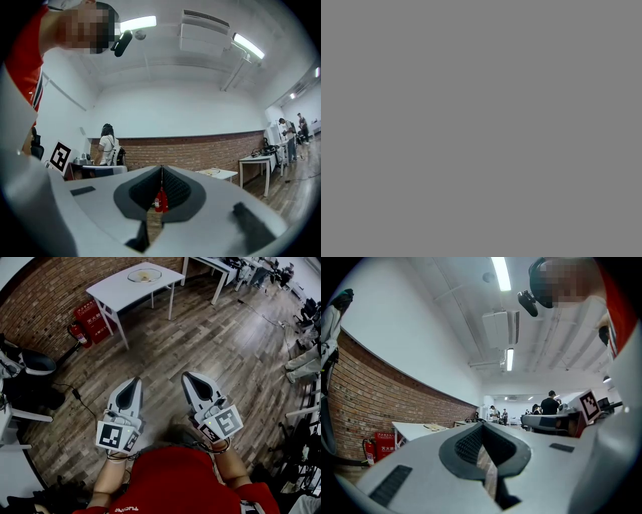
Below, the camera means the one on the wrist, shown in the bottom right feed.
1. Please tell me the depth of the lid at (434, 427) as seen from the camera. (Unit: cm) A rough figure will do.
Roughly 91 cm
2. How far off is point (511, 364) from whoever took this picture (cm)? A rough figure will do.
Roughly 278 cm
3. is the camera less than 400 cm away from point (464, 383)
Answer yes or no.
Yes
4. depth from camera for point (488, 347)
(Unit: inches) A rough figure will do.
Roughly 108 in
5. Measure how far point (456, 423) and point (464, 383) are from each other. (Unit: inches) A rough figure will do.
Roughly 53 in
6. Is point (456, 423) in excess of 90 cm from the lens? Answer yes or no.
Yes
